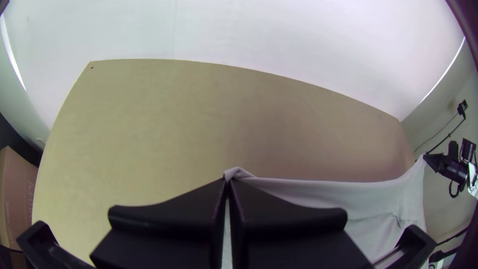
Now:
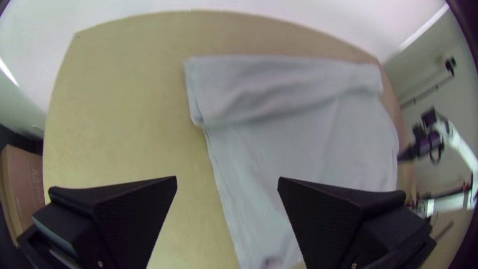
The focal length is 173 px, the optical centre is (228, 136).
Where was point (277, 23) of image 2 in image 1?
[312, 88]
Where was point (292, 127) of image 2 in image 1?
hidden
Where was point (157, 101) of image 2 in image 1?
[174, 183]
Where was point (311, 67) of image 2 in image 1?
[346, 143]
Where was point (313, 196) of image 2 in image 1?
on the gripper
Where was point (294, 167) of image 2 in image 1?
hidden
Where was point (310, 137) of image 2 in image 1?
hidden
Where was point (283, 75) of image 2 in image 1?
[320, 157]
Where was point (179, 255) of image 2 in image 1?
out of view
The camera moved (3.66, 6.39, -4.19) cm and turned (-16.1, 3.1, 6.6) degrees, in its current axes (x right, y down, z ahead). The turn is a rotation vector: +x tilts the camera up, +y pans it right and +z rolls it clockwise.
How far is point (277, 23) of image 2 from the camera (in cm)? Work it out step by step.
Match in image 1: (312, 88)
Lens distortion: too large to triangulate
Depth by eye ≈ 38.2 cm
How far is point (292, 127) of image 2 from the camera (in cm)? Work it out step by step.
Match in image 1: hidden, so can't triangulate
Depth by eye ≈ 29.2 cm
